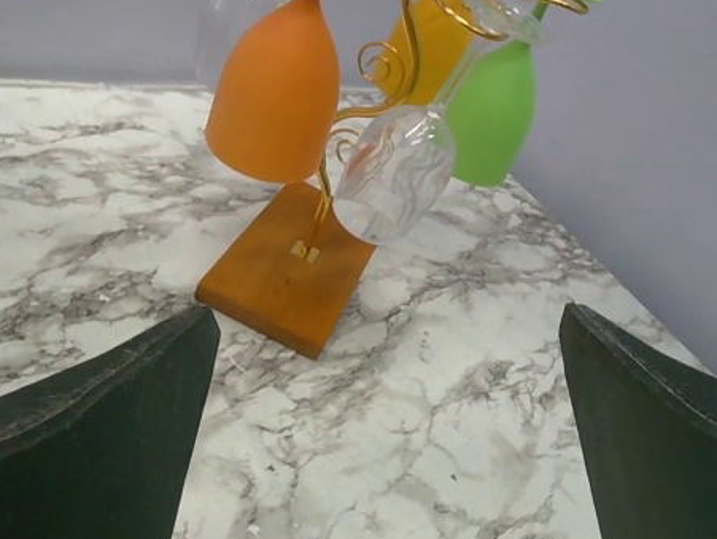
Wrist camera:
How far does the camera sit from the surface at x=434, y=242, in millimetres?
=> About 753 millimetres.
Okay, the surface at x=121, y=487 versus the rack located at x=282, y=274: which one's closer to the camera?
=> Closer: the surface at x=121, y=487
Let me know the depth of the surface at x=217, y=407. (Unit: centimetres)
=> 49.0 centimetres or so.
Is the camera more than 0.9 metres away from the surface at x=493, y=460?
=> No
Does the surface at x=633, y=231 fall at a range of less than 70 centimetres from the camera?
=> No
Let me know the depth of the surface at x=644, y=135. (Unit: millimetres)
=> Roughly 818 millimetres from the viewpoint.
